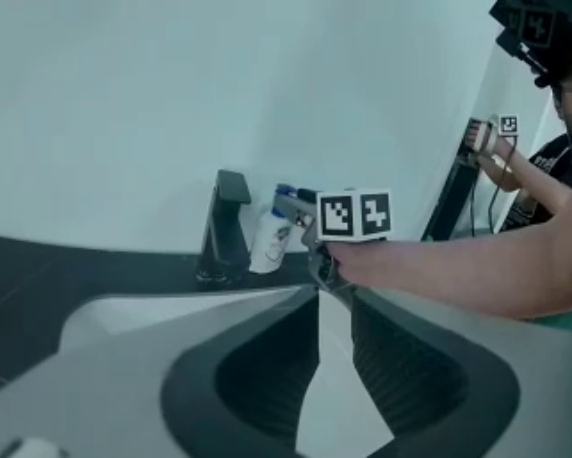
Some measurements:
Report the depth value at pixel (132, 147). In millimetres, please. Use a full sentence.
From the viewpoint of this photo, pixel (132, 147) is 377 mm away.
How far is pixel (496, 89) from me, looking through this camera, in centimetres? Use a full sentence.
The depth of pixel (496, 89) is 99.8 cm.
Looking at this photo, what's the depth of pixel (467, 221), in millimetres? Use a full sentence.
The z-distance from the camera to pixel (467, 221) is 1489 mm.
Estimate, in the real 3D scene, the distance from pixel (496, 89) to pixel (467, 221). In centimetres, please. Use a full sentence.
As the crow flies, pixel (496, 89) to pixel (467, 221) is 84.4 cm.
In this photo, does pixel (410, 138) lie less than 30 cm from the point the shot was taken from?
No
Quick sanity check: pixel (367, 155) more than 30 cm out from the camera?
Yes
